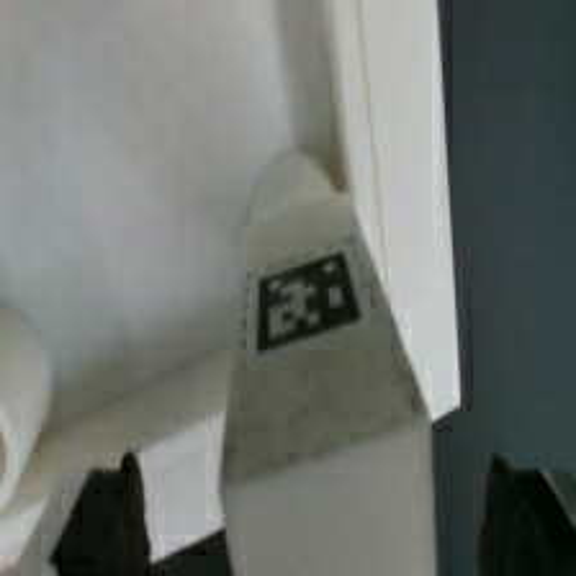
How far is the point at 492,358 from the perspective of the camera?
0.18 meters

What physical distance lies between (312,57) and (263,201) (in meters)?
0.03

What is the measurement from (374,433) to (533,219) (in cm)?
13.8

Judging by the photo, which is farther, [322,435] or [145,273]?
[145,273]

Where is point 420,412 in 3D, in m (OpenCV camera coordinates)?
(0.020, 0.011, 0.062)

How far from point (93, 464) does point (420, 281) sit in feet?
0.39

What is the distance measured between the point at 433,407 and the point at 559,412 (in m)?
0.09

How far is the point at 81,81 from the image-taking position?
0.14 metres

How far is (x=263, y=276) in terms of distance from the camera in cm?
9.9

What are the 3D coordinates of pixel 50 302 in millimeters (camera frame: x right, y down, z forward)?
(-92, 4, 156)

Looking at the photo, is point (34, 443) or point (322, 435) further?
point (34, 443)

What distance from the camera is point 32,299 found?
0.508ft

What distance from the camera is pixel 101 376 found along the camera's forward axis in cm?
16.4

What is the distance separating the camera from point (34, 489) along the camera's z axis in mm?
146

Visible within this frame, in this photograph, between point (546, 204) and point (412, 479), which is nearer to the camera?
point (412, 479)

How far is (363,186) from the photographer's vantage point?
0.417 feet

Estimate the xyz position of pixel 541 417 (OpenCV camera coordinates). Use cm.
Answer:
(11.6, 3.5, 19.0)

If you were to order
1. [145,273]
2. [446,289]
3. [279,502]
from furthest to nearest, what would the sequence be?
[145,273]
[446,289]
[279,502]

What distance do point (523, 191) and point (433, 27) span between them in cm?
7.3

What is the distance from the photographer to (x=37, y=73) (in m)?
0.14

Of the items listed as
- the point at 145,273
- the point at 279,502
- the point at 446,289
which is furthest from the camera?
the point at 145,273

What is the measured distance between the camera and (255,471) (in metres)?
0.06

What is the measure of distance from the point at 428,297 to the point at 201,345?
0.288 ft
